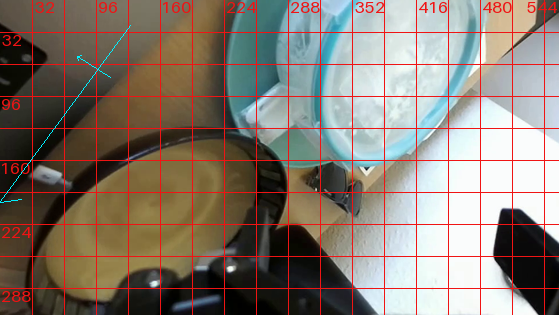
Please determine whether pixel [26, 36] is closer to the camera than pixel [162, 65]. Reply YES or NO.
YES
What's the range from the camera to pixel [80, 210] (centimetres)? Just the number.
29.8
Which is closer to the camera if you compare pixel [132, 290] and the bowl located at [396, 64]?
pixel [132, 290]
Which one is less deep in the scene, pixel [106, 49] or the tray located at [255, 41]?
pixel [106, 49]
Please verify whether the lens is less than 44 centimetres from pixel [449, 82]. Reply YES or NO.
YES
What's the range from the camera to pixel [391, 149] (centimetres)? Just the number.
33.9
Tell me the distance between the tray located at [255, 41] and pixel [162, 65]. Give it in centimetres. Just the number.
6.7
